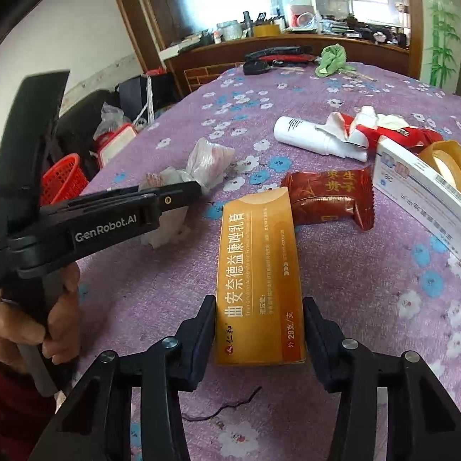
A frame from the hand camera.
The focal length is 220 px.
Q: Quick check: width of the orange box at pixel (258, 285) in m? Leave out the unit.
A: 0.045
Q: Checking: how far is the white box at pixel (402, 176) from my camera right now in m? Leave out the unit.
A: 0.132
